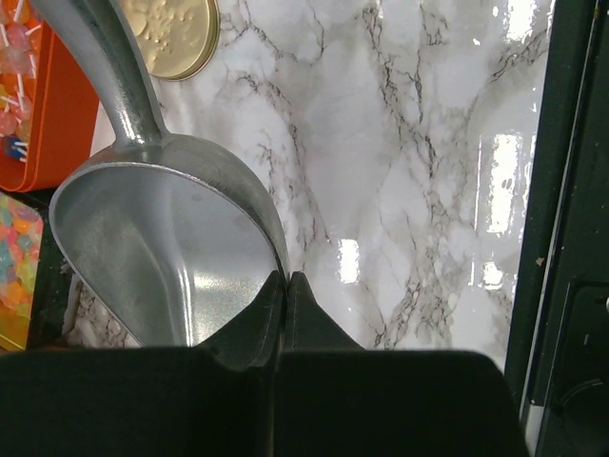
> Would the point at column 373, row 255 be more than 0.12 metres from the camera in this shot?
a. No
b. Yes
b. Yes
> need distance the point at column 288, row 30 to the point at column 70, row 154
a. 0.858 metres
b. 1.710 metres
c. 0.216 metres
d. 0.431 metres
c. 0.216 metres
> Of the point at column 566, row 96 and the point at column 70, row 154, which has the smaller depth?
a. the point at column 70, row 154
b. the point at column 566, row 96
b. the point at column 566, row 96
